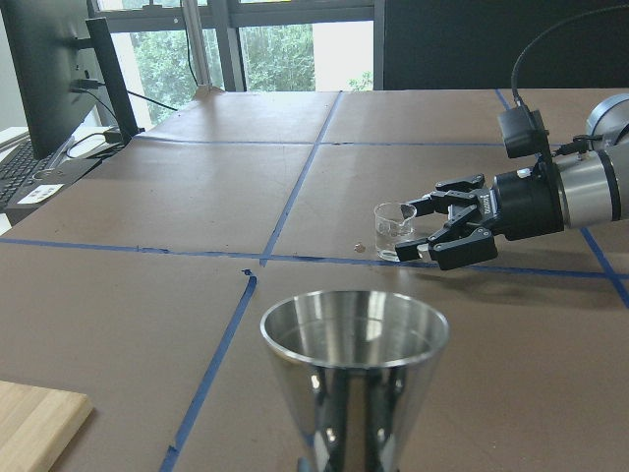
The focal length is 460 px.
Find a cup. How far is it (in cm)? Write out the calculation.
Pixel: (394, 215)
Edges: (395, 203), (395, 261)
Size in pixels = 261 - 203 = 58 px
Physical size ≈ 7.2 cm
Distance from the camera = focal length · physical size / size in pixels = 460 · 7.2 / 58 = 57.1 cm
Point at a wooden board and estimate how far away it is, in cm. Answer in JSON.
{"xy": [40, 418], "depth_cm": 36.4}
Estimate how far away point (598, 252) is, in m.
0.542
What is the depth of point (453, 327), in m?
0.450
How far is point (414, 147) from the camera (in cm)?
86.7
